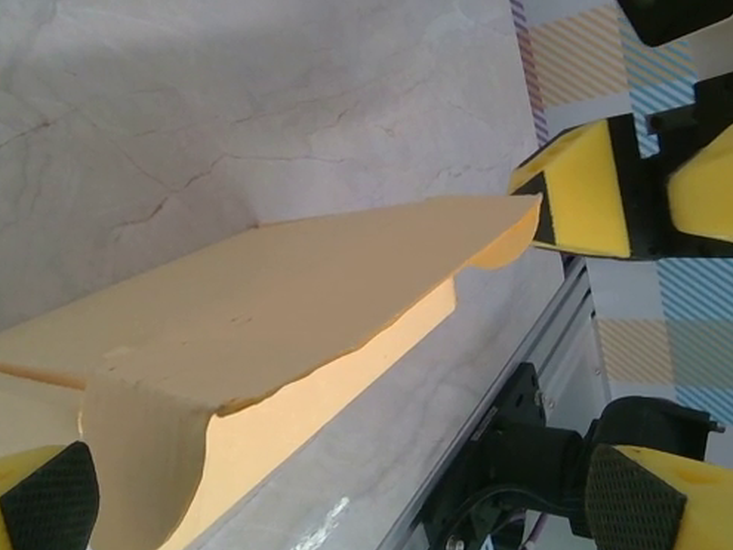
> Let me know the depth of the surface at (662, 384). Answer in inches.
About 28.2 in
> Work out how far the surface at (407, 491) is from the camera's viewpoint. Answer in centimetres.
About 38.5 cm
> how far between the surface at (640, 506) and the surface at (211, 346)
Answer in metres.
About 0.083 m
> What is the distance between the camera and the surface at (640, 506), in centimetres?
About 8.1 cm
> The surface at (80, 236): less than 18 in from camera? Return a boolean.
True
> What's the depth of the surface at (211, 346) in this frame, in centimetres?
About 12.3 cm
